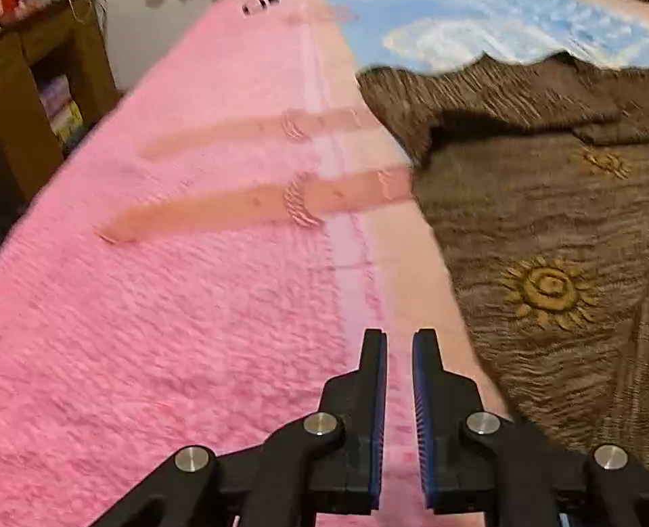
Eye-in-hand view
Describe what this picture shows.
A black two-jawed gripper is held over a fuzzy pink, peach and blue cloth, with a piece of brown fabric decorated with sun-shaped embroidery on the right and a wooden piece of furniture in the background.

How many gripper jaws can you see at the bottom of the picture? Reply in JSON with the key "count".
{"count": 2}

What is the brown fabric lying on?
It is lying on a soft, fuzzy blanket or cloth in pink, peach and blue.

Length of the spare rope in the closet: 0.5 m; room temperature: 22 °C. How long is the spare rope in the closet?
The spare rope in the closet is 0.5 m long.

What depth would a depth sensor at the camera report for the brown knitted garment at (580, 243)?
21.5 cm

